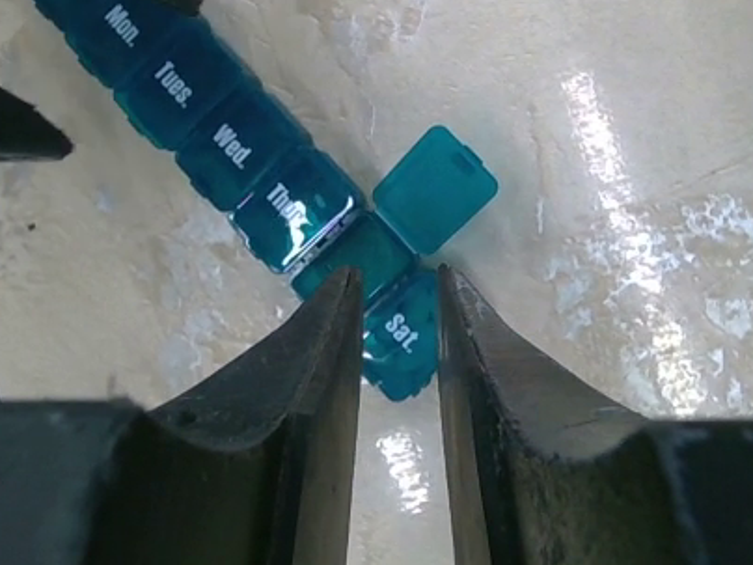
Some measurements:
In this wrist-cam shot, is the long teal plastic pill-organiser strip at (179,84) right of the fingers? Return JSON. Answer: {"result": false}
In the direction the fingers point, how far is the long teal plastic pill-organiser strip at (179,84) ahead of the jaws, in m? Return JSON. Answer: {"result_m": 0.106}
